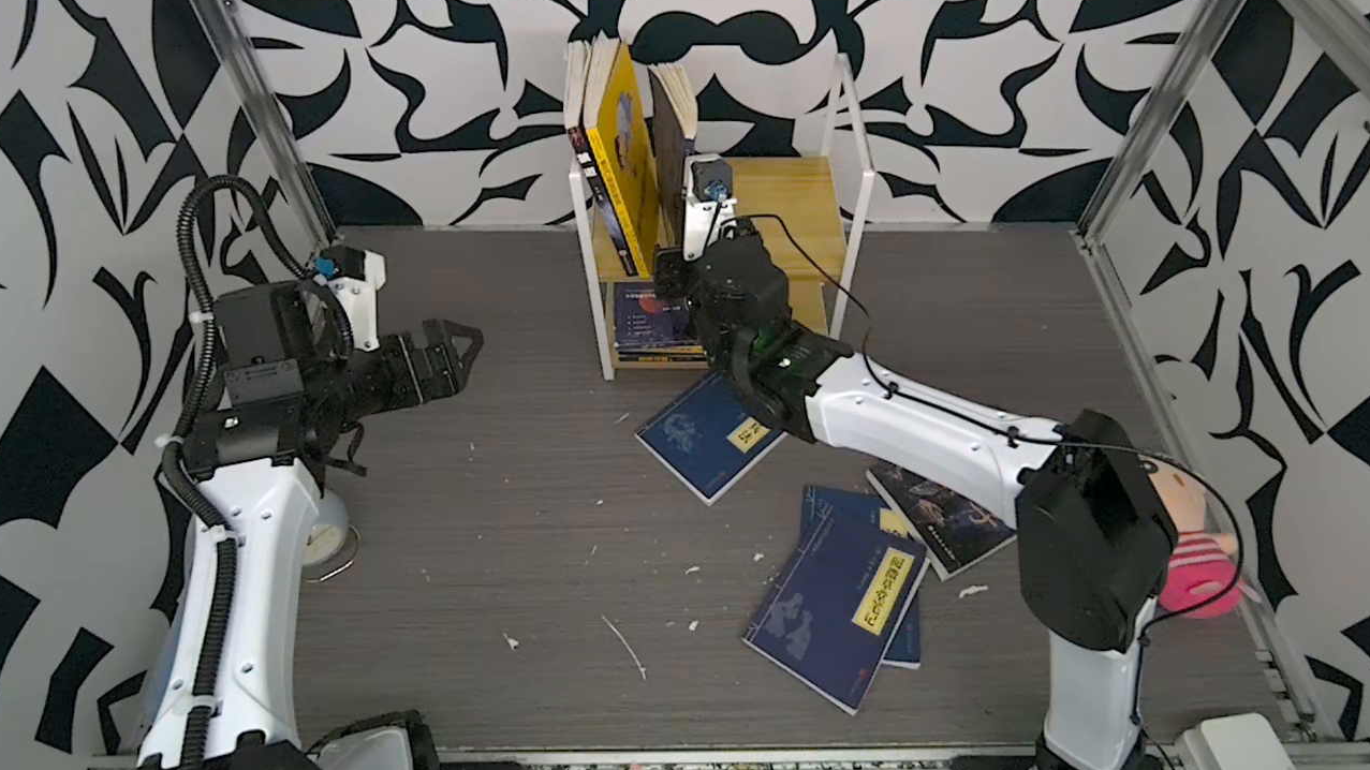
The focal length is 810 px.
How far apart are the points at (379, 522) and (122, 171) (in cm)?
46.7
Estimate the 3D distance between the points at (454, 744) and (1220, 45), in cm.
119.3
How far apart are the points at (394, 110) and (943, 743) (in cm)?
100.8
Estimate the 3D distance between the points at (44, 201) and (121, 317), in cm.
15.6
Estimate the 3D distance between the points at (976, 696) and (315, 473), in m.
0.668
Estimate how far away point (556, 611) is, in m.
0.877
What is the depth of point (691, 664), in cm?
84.0
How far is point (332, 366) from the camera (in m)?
0.653
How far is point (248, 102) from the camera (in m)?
1.078
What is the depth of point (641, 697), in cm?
82.4
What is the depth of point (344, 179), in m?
1.229
